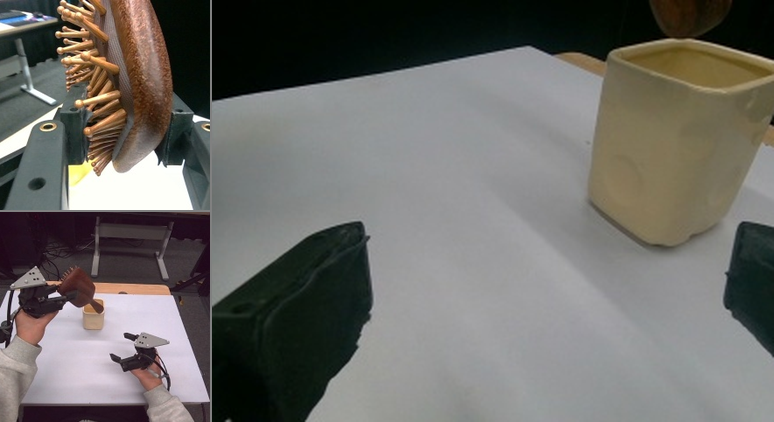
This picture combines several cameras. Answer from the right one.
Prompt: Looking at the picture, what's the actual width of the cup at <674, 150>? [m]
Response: Around 0.096 metres across.

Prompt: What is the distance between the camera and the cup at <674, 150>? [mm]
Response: Estimated at 203 millimetres.

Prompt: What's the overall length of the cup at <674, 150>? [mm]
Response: close to 135 millimetres

